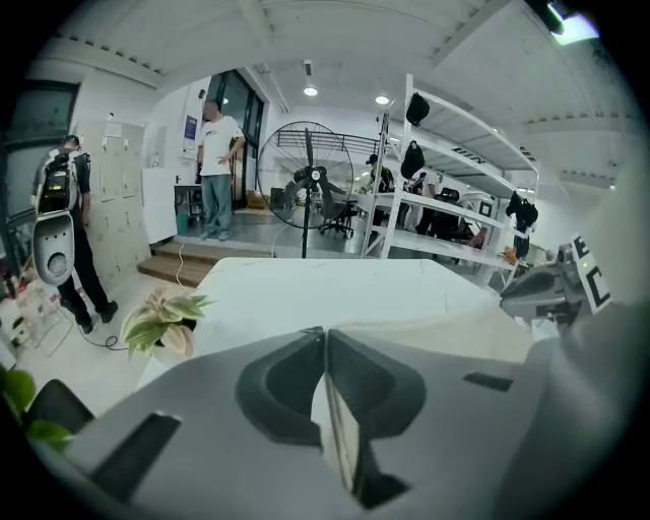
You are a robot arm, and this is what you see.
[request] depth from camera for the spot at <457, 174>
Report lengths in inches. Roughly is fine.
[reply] 50in.
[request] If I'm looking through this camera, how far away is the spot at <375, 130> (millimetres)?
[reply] 5283mm.
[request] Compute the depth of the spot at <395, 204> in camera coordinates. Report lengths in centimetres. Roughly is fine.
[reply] 102cm.
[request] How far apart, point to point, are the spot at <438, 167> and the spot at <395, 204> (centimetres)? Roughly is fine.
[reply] 95cm.
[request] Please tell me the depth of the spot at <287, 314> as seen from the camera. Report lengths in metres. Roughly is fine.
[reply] 0.21m.
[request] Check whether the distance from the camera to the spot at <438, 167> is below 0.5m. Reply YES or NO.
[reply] NO.
